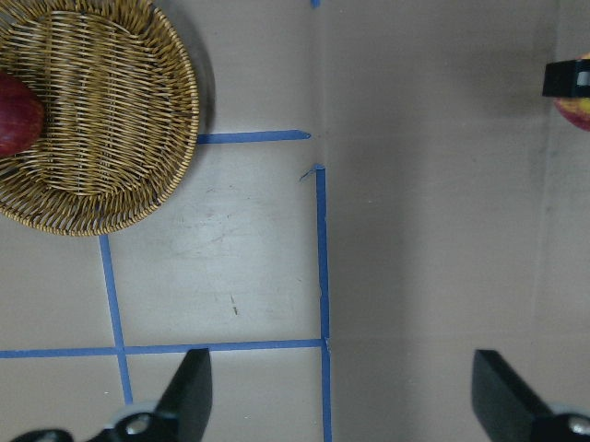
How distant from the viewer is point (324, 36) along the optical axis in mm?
420

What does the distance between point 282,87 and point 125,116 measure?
16.0 cm

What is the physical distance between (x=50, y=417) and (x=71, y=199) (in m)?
0.274

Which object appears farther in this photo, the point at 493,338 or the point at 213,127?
the point at 493,338

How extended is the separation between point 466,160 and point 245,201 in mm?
236

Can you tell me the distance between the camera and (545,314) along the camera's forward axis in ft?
1.602

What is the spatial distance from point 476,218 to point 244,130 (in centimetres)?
26.5

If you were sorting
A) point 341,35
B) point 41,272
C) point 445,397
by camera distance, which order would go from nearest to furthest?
point 341,35 < point 41,272 < point 445,397

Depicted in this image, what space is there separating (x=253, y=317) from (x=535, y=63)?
15.73 inches

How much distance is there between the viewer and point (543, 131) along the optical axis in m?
0.445

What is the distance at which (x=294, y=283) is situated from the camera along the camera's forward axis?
1.557 ft

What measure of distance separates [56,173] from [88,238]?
74 mm

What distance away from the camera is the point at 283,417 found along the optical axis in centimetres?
51.2

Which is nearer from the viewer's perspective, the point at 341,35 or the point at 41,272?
the point at 341,35

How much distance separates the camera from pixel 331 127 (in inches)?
17.28

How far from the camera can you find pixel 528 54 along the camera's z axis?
0.428 meters

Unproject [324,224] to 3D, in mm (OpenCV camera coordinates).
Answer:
(28, 4, 461)

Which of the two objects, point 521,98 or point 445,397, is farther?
point 445,397

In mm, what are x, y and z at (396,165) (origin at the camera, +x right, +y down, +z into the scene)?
(103, -58, 448)

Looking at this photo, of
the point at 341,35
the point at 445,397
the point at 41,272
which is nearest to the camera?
the point at 341,35

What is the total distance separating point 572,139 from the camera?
448 mm

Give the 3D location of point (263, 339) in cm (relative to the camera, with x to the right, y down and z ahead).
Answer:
(-4.1, 13.7, 48.9)

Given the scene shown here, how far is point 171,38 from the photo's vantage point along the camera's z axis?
1.273 feet
